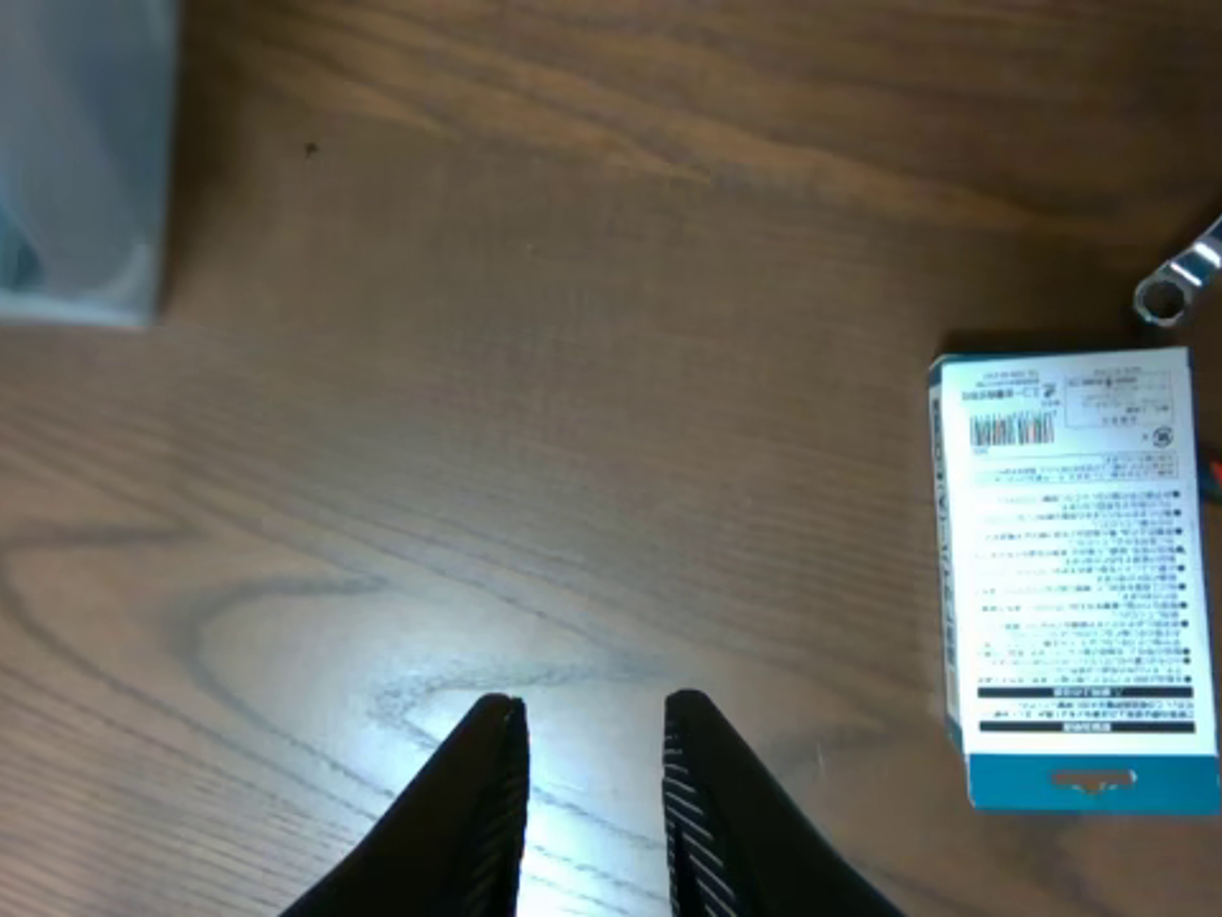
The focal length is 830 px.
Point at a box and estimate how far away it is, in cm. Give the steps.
Position in the image: (1065, 457)
Edge pixels: (1061, 356), (1087, 808)
Size in pixels = sqrt((1087 - 1061)^2 + (808 - 356)^2) = 453 px
Actual size ≈ 14.6 cm
Distance from the camera = focal length * actual size / size in pixels = 830 * 14.6 / 453 = 26.8 cm
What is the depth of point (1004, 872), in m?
0.286
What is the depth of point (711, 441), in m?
0.307
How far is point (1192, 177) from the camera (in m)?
0.283
